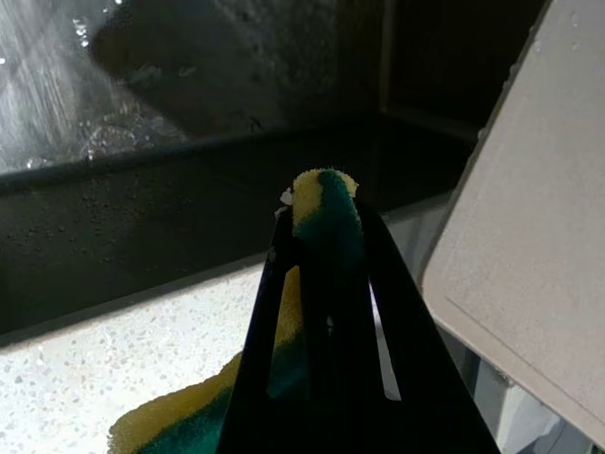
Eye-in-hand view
viewer distance to point column 338, row 79 ... 64.5 cm.
measured depth of point column 274, row 185 ... 48.7 cm.
distance camera to point column 352, row 102 ... 66.4 cm.
nearest to cam (point column 28, row 416|point column 64, row 142) ... Point column 28, row 416.
foreground pick, point column 5, row 440 vs point column 211, row 221 ... Point column 5, row 440.
point column 211, row 221 → point column 5, row 440 length ... 19.4 cm.
